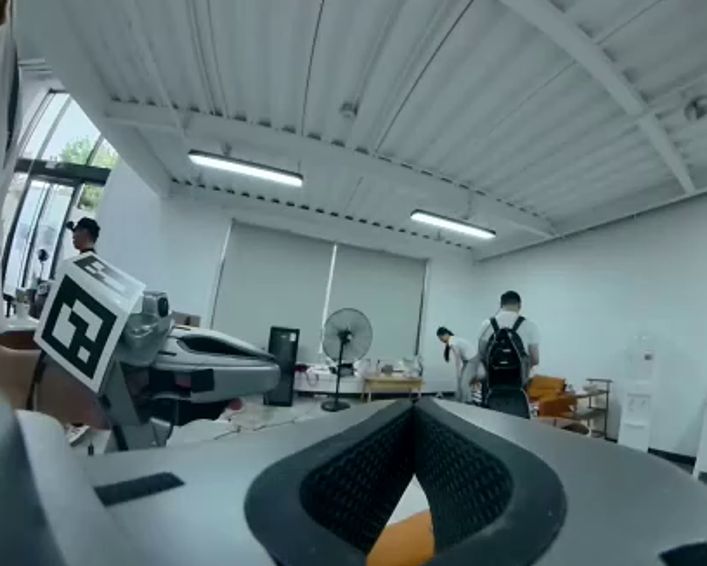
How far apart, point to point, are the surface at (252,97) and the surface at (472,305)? roughly 4.40 m
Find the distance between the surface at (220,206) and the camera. roughly 3.89 m
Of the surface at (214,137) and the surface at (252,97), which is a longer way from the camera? the surface at (214,137)
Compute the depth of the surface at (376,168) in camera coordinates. roughly 2.38 m
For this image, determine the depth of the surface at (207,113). roughly 2.10 m
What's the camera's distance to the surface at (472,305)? roughly 4.43 m
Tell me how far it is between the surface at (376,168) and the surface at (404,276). roughly 2.36 m
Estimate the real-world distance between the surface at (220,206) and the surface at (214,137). roughly 1.87 m
